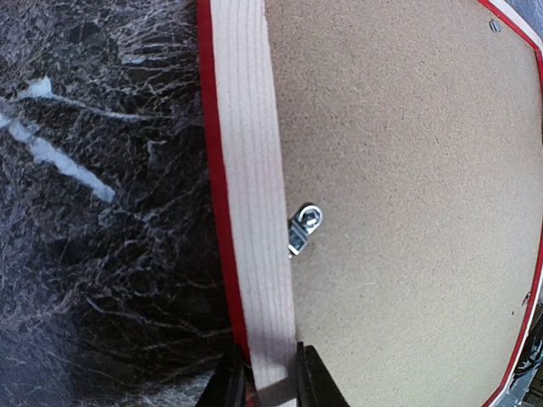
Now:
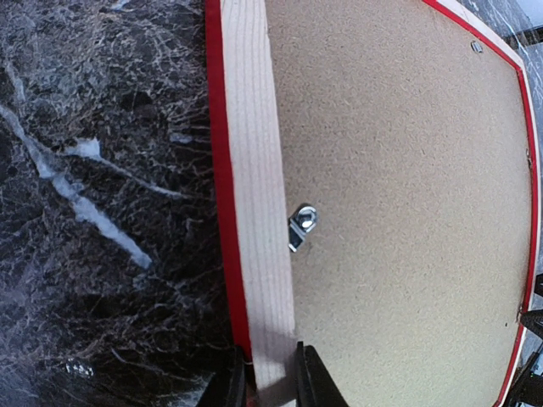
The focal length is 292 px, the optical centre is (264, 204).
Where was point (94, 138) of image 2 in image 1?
[45, 77]
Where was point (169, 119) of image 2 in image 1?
[119, 42]
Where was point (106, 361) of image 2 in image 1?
[84, 313]
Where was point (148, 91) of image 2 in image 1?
[95, 21]
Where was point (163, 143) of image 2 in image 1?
[115, 67]
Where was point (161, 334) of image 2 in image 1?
[136, 275]
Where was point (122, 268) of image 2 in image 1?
[85, 205]
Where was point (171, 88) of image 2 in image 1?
[119, 13]
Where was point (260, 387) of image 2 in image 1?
moved
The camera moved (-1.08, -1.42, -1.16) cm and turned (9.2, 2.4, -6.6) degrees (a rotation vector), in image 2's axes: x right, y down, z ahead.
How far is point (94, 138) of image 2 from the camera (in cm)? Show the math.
Same point in image 1: (45, 77)
Lens distortion: too large to triangulate
Depth ≈ 7.9 cm
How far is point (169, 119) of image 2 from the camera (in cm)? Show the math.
Same point in image 1: (119, 42)
Lens distortion: too large to triangulate
Depth ≈ 8.8 cm
